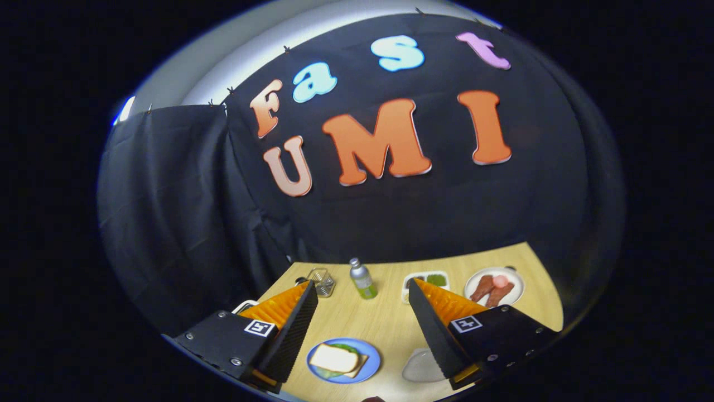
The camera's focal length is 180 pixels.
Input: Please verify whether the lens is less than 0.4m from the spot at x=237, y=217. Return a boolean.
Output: False
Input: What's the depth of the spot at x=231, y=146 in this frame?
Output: 93.5cm.
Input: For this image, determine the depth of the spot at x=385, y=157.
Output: Its depth is about 63.9cm.
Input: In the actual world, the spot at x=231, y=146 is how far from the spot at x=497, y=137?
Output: About 143.9cm apart.
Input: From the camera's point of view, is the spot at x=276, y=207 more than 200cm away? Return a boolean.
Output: False
